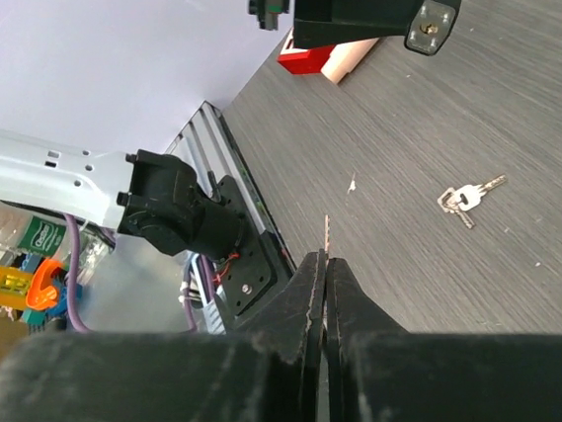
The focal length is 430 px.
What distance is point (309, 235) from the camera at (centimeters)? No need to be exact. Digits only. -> 45
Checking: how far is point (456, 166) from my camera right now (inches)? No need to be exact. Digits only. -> 14
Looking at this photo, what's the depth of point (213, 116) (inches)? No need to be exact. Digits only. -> 28
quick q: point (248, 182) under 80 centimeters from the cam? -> Yep
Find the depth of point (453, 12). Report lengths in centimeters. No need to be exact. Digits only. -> 18
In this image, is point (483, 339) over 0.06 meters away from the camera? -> Nope
